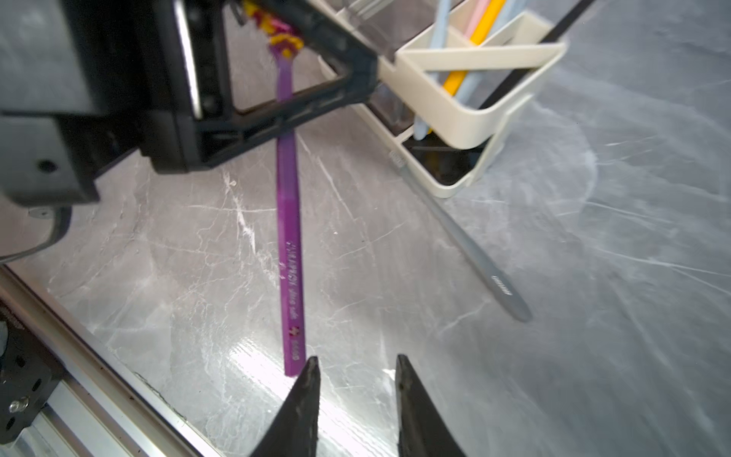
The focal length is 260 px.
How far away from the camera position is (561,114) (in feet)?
0.861

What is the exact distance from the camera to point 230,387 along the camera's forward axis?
0.758 feet

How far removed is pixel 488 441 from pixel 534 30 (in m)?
0.274

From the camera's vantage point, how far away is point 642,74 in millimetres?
263

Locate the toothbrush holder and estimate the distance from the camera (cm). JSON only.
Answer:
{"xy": [474, 115], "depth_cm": 15.0}

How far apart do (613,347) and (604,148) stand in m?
0.168

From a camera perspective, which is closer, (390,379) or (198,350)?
(390,379)

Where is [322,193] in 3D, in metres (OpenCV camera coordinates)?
(-0.037, -0.030, 0.275)

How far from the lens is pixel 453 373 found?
20.9 cm

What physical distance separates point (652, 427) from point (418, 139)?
0.890 ft

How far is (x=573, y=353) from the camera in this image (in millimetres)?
201

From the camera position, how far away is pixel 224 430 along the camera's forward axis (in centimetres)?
22.1

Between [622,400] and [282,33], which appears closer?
[282,33]

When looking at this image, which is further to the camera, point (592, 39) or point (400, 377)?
point (592, 39)

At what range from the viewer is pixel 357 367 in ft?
0.722

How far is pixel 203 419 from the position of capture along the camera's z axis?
0.226m

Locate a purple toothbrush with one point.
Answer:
(288, 237)

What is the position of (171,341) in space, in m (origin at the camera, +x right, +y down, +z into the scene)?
(-0.182, 0.108, 0.251)

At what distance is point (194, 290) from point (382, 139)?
0.247 meters
